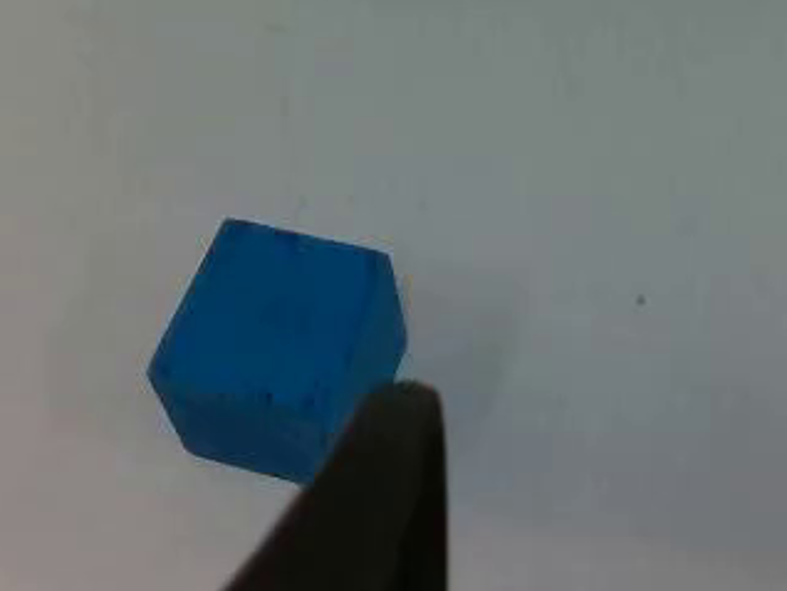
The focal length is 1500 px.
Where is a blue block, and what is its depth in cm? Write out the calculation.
Location: (283, 332)
Edges: (226, 460), (335, 243)
Span in the image = sqrt((335 - 226)**2 + (460 - 243)**2) = 243 px
Physical span ~ 6.6 cm
Distance = focal length * physical span / span in the image = 1500 * 6.6 / 243 = 40.7 cm
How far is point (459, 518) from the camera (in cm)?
40.1
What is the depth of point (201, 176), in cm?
48.1
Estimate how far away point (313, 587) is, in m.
0.087
